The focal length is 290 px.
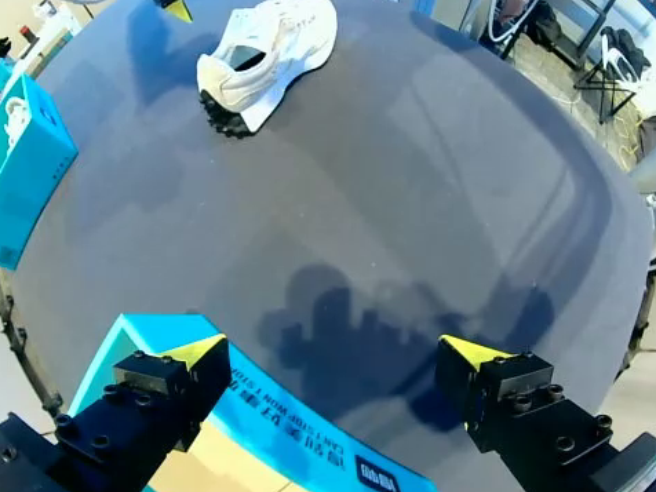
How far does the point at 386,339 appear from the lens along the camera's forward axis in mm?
308

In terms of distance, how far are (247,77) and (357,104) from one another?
6.15 inches

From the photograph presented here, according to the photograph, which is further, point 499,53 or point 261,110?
point 499,53

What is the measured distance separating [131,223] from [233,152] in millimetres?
180

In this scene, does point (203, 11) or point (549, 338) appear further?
point (203, 11)

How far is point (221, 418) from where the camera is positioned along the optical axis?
0.17 m

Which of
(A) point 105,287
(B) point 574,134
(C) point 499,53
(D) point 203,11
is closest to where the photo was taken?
(A) point 105,287

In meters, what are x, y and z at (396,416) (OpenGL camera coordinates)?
(0.077, -0.198, -0.288)

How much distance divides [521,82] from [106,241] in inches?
29.17

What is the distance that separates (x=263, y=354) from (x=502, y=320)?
0.943 ft

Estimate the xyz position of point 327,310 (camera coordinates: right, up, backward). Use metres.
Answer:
(-0.001, -0.071, -0.316)

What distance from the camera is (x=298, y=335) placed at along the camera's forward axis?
31.1cm

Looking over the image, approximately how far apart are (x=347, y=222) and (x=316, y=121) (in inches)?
5.79

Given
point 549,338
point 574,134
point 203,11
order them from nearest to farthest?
point 549,338, point 574,134, point 203,11

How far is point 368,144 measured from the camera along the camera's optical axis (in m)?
0.36

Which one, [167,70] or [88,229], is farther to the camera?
[167,70]

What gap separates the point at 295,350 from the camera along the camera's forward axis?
30.8 cm

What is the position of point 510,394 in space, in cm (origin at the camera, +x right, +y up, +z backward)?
(5.0, -4.2, -6.2)

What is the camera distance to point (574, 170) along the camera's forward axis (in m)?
0.34

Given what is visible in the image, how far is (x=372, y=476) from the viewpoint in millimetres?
212

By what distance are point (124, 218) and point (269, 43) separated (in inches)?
12.24

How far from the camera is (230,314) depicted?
1.041 feet

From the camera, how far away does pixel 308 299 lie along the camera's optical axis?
0.32m
